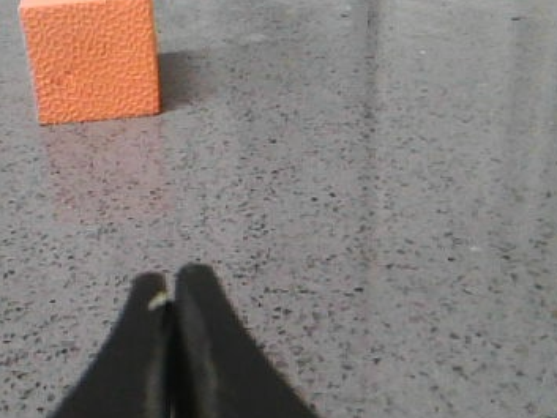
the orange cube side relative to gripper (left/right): Left
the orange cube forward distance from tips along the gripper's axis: 24.5 cm
